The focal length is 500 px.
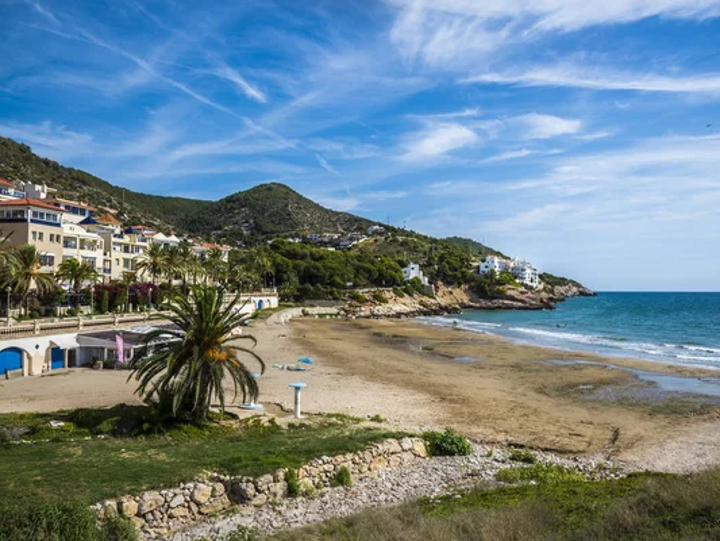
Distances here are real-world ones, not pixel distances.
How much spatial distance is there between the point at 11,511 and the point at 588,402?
25.6m

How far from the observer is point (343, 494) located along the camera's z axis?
13448mm

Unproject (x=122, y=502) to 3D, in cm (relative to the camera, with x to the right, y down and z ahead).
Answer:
(-529, 517, 1124)

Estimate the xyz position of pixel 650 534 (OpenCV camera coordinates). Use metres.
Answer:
(4.56, 4.15, 7.64)

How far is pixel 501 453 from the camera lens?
16896 mm

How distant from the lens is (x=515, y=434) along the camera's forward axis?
20.1 meters

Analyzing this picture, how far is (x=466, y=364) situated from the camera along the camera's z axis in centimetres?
3971

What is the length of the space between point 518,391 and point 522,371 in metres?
7.57

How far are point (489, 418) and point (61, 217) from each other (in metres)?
50.4

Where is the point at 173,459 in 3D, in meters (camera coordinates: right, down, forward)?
(-5.09, 5.17, 13.75)

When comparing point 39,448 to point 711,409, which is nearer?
point 39,448

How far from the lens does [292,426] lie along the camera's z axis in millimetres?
18509

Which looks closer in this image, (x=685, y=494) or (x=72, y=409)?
(x=685, y=494)

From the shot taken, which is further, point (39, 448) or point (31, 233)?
point (31, 233)

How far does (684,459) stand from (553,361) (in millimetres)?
23921

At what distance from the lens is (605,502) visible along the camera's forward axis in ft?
33.5

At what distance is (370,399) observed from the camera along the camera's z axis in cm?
2585

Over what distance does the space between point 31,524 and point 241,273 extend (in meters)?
69.3

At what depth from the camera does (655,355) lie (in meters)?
46.4

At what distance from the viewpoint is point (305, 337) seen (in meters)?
55.9

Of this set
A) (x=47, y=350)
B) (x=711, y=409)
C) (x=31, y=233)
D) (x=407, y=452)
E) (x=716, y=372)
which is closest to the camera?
(x=407, y=452)

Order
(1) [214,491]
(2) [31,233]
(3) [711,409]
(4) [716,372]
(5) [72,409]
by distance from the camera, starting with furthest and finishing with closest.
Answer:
(2) [31,233]
(4) [716,372]
(3) [711,409]
(5) [72,409]
(1) [214,491]

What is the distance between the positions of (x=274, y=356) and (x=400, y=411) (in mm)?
19269
